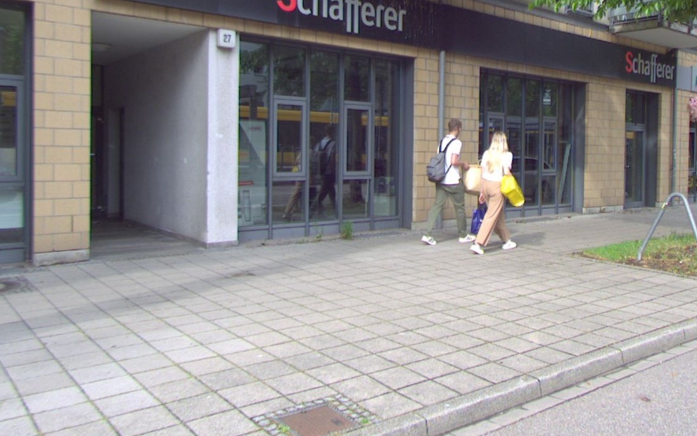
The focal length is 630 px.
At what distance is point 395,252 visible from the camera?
346 inches

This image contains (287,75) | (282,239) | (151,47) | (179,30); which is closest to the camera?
(179,30)

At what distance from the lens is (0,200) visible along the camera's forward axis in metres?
8.04

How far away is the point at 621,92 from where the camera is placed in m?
14.6

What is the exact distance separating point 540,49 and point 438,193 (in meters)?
4.81

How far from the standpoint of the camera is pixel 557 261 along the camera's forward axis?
26.6 ft

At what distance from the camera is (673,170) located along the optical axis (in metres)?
16.3

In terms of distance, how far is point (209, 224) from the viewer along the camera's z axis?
29.7 ft

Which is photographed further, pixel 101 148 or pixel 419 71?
pixel 101 148

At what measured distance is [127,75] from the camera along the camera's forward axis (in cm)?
1179

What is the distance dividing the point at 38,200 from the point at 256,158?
4.00 m

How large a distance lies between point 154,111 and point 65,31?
2.97 m

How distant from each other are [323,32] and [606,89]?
796cm

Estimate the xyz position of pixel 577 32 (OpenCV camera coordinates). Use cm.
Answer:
(503, -389, 1313)

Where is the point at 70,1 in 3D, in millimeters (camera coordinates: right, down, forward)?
(-3299, -2493, 7673)

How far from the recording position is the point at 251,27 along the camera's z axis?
9.00 m

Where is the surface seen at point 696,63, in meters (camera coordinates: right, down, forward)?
(9.77, -4.16, 16.61)

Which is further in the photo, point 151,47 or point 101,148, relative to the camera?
point 101,148

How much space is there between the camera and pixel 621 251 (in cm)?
883

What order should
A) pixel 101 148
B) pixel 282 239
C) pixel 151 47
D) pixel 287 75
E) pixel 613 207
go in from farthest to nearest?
pixel 287 75
pixel 613 207
pixel 101 148
pixel 151 47
pixel 282 239

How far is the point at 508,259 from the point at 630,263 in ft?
5.31

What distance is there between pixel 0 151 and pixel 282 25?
13.2ft

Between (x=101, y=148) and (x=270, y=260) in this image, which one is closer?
(x=270, y=260)
